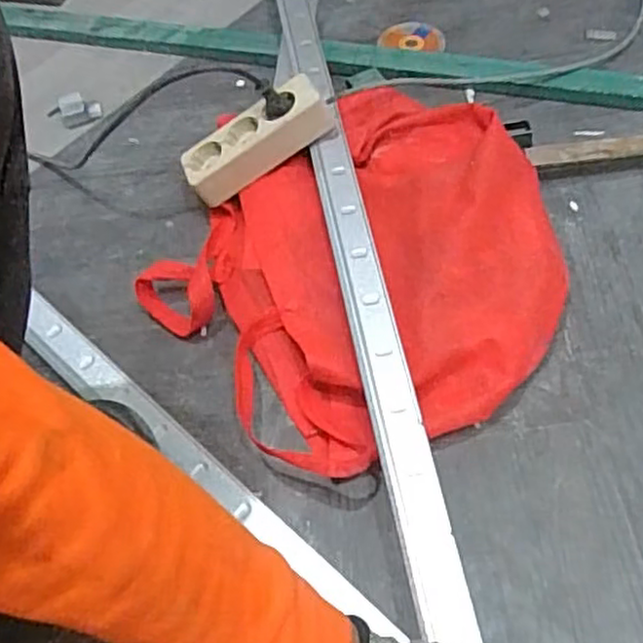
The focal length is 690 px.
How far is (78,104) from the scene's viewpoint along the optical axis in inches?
32.95

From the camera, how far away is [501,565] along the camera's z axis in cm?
52.8

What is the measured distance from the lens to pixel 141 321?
0.683 meters

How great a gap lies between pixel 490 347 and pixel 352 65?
0.429m

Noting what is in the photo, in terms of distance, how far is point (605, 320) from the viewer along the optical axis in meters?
0.620

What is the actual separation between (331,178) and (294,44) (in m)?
0.236

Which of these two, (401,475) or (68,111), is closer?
(401,475)

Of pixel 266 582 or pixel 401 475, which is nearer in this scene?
pixel 266 582

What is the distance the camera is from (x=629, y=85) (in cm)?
74.4

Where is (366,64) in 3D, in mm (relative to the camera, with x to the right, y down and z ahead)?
(57, -311, 813)

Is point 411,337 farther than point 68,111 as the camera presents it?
No

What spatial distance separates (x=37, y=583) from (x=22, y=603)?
14mm

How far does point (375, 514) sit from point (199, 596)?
0.830ft

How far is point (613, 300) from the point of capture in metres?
0.629

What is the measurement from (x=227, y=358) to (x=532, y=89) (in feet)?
1.484

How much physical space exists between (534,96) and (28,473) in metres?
0.682

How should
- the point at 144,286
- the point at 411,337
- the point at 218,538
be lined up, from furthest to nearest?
the point at 144,286, the point at 411,337, the point at 218,538

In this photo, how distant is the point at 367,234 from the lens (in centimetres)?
63.1

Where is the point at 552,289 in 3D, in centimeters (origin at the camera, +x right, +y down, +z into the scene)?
(19.9, -2.9, 57.9)

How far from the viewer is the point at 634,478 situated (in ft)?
1.791

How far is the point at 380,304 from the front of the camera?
59.1 cm

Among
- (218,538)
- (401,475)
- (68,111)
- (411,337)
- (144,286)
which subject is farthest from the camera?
(68,111)

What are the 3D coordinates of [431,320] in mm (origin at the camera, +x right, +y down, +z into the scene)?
(95, -4, 582)
